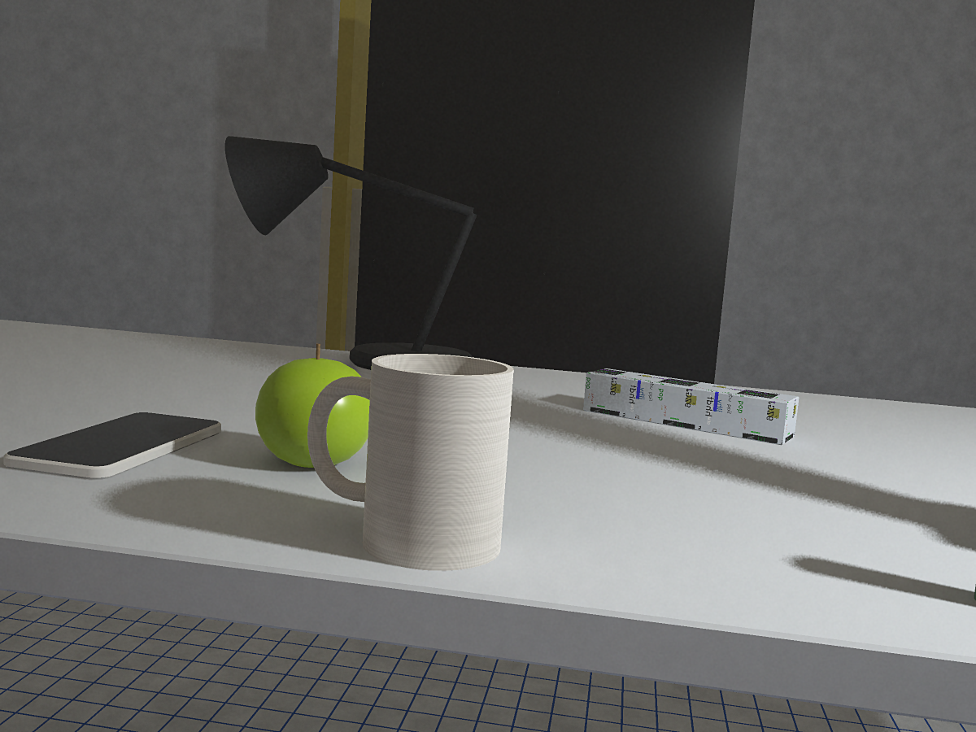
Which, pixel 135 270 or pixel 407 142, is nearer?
pixel 407 142

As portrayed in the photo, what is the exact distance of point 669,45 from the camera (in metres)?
1.929

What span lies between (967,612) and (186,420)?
51.8 centimetres

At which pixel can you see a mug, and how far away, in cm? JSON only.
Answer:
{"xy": [426, 458], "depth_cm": 42.7}

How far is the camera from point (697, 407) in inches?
31.87

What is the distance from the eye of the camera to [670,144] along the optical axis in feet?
6.415

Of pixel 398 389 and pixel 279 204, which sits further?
pixel 279 204

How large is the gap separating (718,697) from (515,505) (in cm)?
121.3

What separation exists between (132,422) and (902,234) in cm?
365.2

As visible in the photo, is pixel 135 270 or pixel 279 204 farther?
pixel 135 270

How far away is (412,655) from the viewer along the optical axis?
1.666 m

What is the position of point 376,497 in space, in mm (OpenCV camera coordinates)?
(-54, 64, 443)

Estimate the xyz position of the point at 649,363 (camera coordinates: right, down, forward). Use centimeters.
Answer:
(35.9, -0.5, 202.4)

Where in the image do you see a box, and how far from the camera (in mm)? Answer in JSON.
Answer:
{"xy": [692, 405], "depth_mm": 812}

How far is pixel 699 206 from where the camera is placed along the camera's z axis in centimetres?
196.3

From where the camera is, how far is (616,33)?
6.375ft

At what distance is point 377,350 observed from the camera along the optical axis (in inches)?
41.65

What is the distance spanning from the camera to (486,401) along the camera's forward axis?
0.432 m

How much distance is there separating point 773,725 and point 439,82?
1.443m
